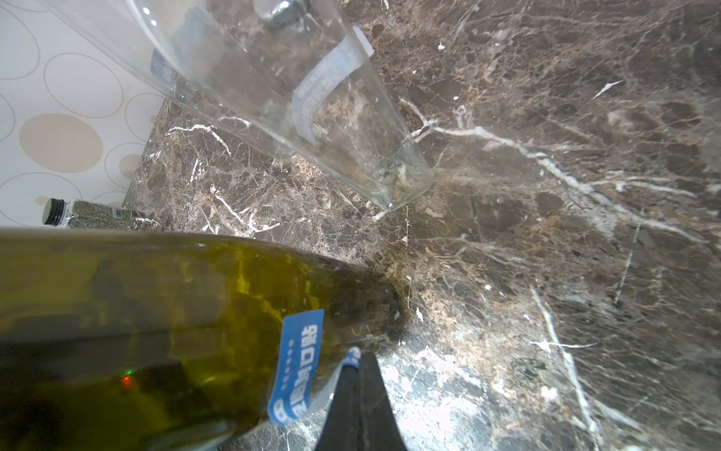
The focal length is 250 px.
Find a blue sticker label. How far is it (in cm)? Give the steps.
Pixel: (299, 363)
Endpoints: (285, 425), (306, 311)
Span in the image = √((306 − 285)² + (425 − 311)²) = 116 px
Physical span ≈ 4.5 cm
Distance = focal length × physical span ÷ span in the image = 250 × 4.5 ÷ 116 = 9.7 cm
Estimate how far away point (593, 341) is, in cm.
15.7
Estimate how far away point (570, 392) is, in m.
0.157
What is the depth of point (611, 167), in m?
0.168
